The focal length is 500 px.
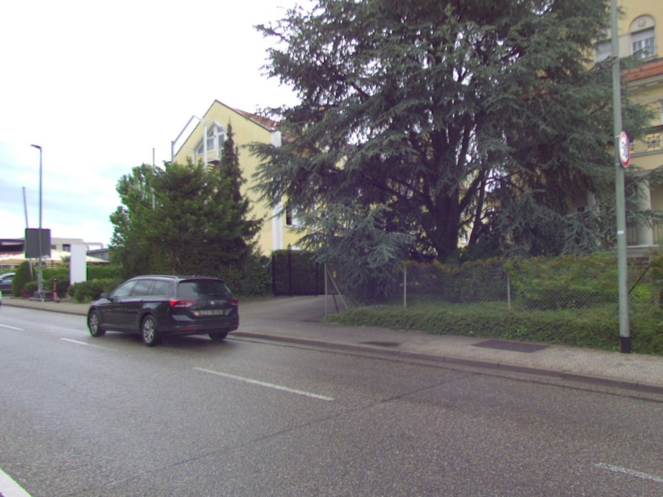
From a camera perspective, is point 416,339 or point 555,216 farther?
point 555,216

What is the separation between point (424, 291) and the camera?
16.9m

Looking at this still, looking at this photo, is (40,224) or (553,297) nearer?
(553,297)

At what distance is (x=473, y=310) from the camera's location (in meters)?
11.6

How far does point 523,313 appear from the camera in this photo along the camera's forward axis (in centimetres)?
1038

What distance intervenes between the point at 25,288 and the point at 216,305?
94.9 ft

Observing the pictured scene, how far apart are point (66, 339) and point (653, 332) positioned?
12299mm

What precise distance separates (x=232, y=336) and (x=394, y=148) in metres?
5.58

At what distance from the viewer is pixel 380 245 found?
514 inches

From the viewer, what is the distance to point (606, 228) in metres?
12.4

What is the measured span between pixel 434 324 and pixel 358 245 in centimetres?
290

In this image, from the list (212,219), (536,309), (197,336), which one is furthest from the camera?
(212,219)

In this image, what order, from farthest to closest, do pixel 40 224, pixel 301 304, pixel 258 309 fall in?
pixel 40 224 > pixel 301 304 > pixel 258 309

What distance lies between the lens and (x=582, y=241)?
13.3 metres

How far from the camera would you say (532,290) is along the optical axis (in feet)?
35.7

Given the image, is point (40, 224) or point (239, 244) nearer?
point (239, 244)

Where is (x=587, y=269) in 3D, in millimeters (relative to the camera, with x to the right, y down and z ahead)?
(5403, 426, 10255)

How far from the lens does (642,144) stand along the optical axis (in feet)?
59.2

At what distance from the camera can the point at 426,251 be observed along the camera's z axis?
64.5 ft

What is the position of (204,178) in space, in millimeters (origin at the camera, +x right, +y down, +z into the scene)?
(-5154, -2779, 21112)

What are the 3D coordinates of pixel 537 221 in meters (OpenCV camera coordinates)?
(5.35, -0.69, 12.78)

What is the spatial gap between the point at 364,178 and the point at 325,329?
5.34 m

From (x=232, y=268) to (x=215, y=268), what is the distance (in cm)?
86
